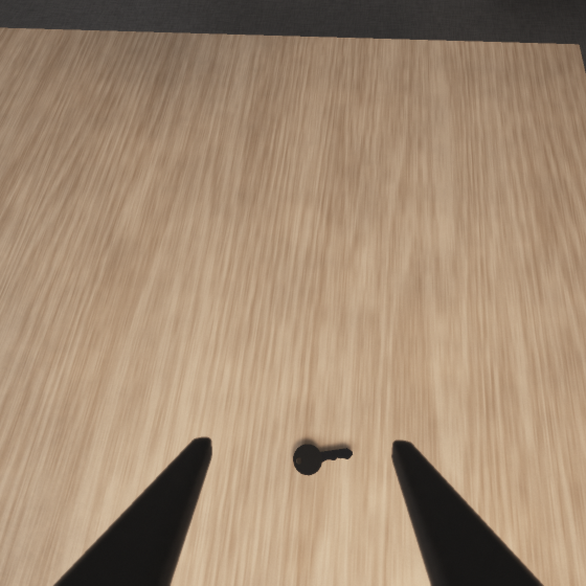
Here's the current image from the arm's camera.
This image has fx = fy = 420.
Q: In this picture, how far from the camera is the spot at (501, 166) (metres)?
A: about 0.361 m
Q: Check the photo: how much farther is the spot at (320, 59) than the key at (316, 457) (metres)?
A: about 0.150 m
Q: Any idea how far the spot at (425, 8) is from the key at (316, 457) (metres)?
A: about 1.788 m
